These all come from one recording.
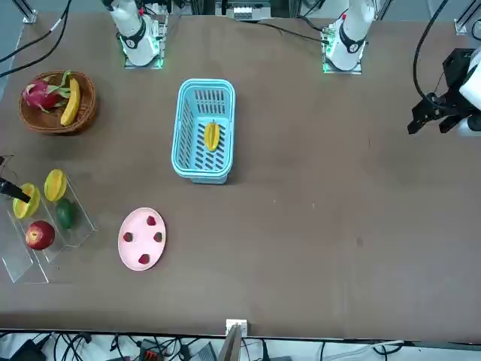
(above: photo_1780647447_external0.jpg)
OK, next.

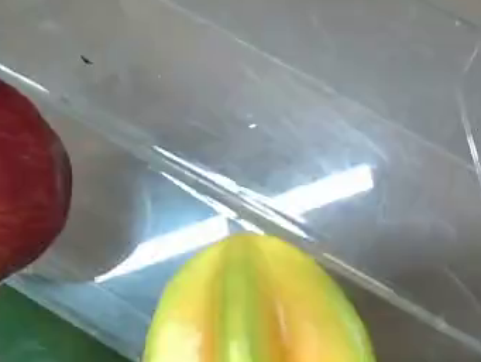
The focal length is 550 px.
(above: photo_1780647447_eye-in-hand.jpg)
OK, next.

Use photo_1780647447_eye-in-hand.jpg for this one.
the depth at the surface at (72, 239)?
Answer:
Around 0.332 metres.
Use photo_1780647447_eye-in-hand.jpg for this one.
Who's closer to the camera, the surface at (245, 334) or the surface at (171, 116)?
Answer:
The surface at (245, 334).
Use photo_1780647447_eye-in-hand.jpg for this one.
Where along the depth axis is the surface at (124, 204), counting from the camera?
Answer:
Around 0.326 metres.
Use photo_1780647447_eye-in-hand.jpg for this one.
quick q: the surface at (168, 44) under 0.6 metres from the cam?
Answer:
Yes.
